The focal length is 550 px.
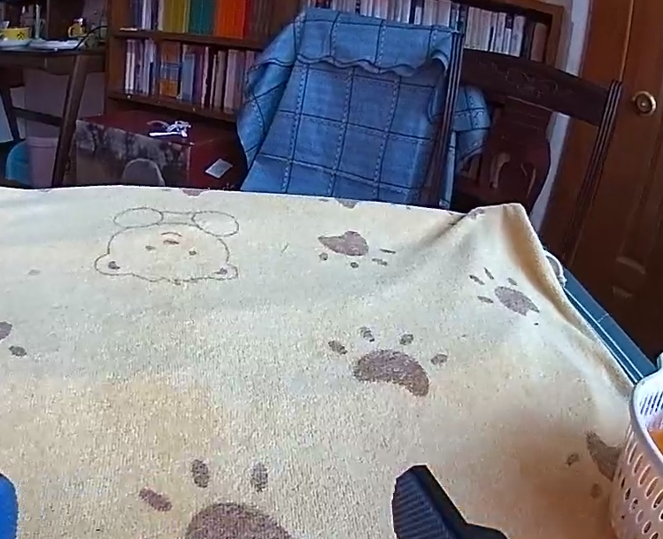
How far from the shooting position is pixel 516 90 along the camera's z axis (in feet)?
3.763

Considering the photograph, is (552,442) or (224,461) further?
(552,442)

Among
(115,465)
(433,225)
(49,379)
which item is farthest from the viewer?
(433,225)

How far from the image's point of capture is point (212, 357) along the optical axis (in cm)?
28.6

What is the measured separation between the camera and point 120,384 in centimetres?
24.7

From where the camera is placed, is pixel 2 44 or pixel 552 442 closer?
pixel 552 442

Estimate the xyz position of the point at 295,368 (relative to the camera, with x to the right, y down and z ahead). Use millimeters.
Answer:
(-19, 54, 294)

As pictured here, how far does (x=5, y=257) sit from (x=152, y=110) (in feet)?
5.617

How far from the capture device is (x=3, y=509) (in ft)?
0.281

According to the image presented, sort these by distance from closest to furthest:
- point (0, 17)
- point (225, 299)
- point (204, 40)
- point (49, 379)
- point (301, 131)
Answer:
point (49, 379)
point (225, 299)
point (301, 131)
point (204, 40)
point (0, 17)

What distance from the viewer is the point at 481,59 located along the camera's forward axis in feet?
3.811

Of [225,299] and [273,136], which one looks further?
[273,136]

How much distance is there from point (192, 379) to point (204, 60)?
175.7cm

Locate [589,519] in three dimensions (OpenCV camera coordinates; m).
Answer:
(0.144, 0.124, 0.244)

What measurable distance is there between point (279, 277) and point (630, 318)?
1.443m

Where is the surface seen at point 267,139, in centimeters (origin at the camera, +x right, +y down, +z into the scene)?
(-16.1, -35.0, 143.2)

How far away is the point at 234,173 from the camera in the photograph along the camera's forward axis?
1588 mm

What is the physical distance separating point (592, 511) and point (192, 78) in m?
1.879

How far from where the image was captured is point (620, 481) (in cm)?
22.8

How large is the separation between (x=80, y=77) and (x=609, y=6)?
1841mm

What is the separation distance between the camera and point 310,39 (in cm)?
132.9

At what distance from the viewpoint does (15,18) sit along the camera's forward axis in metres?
2.330

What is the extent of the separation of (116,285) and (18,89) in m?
3.021
